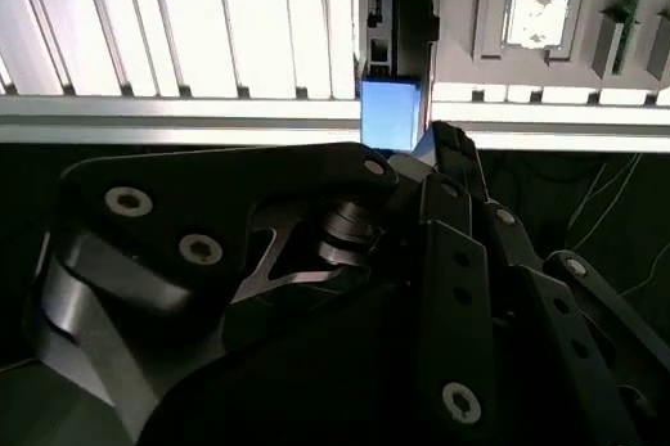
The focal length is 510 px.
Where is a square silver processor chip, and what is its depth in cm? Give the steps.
Location: (536, 8)
Edges: (505, 14), (566, 19)
Apparent size = sqrt((566 - 505)**2 + (19 - 14)**2) = 61 px
True size ~ 3.6 cm
Distance from the camera = focal length * true size / apparent size = 510 * 3.6 / 61 = 30.1 cm
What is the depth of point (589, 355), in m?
0.085
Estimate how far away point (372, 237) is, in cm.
11.5
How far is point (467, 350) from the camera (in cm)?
7.4
